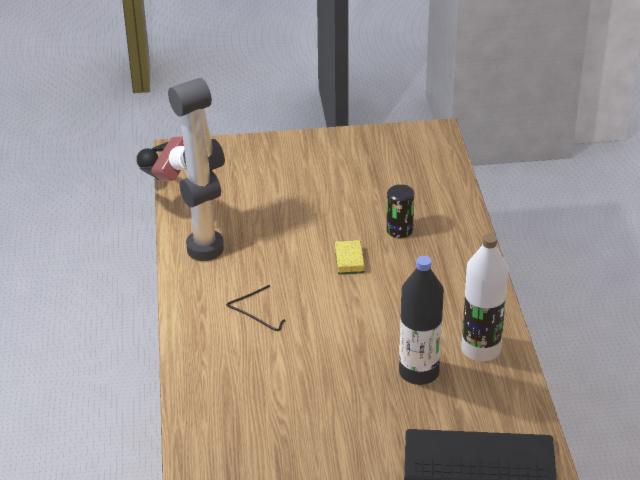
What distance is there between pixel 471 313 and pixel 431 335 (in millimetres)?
122

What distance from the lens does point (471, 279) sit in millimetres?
2917

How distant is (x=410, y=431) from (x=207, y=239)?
0.754 m

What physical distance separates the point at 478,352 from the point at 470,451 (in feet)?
0.931

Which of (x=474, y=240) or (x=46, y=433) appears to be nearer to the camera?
(x=474, y=240)

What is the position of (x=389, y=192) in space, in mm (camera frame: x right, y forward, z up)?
(168, 3330, 115)

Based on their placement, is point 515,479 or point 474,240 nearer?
point 515,479

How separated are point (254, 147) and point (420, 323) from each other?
100.8cm

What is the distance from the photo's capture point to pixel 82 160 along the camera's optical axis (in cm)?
482.3

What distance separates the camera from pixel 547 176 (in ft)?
15.456

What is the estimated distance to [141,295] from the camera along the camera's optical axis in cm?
424.7

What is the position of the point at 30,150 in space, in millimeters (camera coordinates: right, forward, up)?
(-1023, 4875, 316)

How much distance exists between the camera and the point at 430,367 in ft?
9.704

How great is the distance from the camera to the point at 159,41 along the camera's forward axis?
5.464 meters

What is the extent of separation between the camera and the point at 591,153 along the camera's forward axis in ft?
15.799

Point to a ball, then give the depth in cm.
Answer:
(146,157), 345.3 cm

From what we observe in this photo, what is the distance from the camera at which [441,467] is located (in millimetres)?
2777

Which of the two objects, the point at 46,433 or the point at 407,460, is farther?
the point at 46,433
